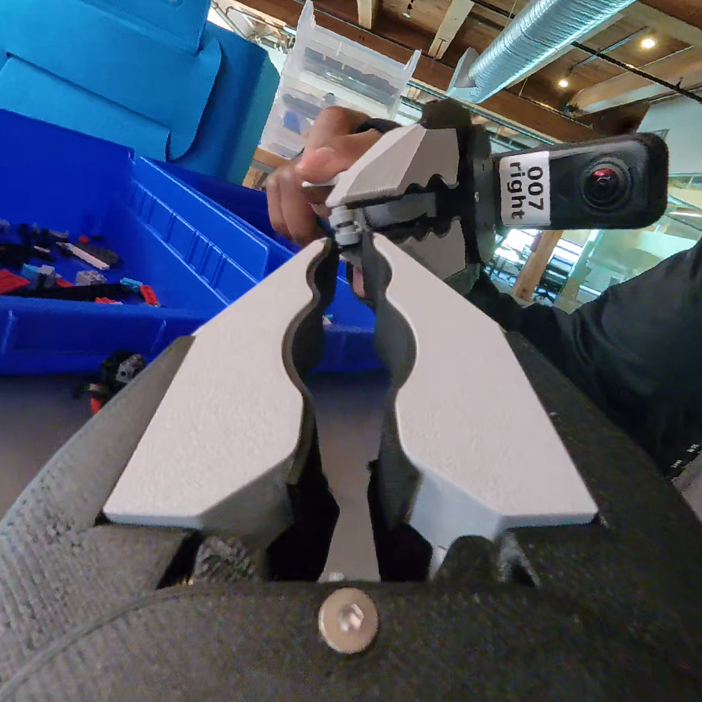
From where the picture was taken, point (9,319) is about 0.229 m away.
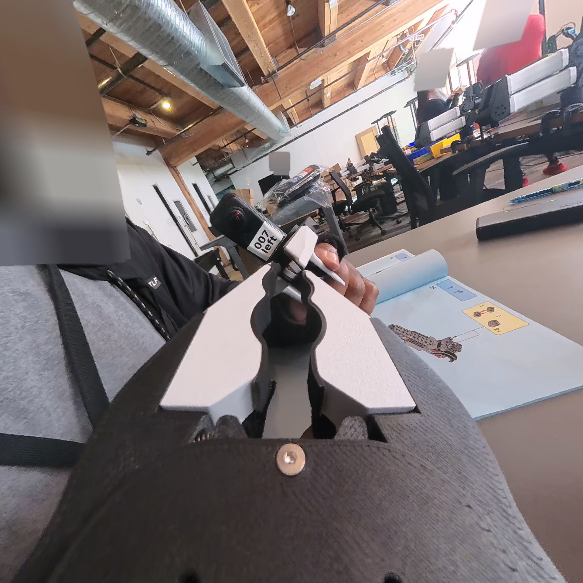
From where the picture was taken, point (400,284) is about 0.343 m away.
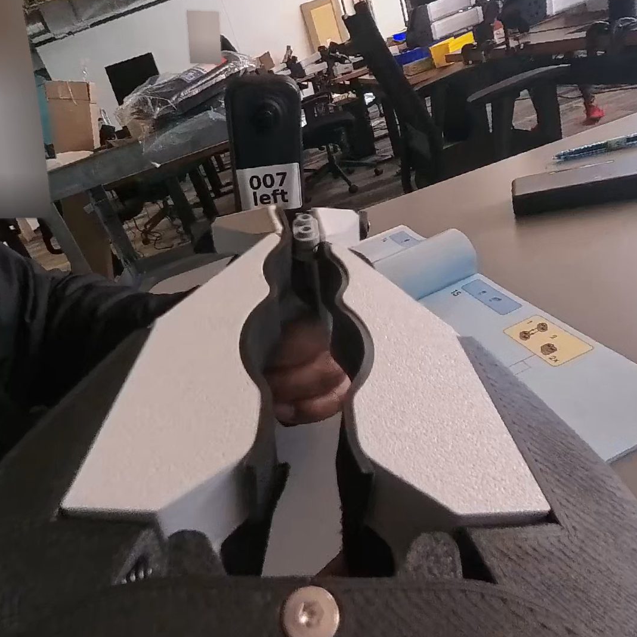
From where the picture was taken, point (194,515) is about 0.067 m away.
